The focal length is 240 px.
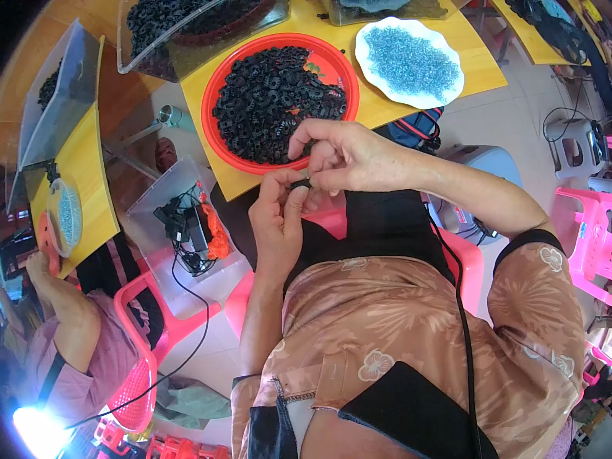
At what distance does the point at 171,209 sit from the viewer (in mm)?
656

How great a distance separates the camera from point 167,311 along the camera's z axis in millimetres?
674

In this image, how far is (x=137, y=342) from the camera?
475mm

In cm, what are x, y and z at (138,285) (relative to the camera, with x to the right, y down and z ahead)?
(-49.3, 15.7, 55.1)

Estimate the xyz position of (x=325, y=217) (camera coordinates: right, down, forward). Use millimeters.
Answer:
(46, -28, 572)

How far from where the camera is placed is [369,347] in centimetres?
21.4

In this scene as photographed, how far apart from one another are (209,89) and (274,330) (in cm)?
38.5

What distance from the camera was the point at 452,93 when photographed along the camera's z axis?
283mm

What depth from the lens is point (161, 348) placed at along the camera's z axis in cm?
64.8

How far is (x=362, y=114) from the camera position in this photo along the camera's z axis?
338mm

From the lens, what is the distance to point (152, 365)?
0.466 metres

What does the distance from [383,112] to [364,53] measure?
0.106 metres

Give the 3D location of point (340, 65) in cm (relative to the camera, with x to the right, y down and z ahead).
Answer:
(4.7, -25.2, 29.8)

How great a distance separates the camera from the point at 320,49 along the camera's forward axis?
299mm

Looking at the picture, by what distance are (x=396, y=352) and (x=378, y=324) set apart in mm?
41

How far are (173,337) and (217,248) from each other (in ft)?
1.400
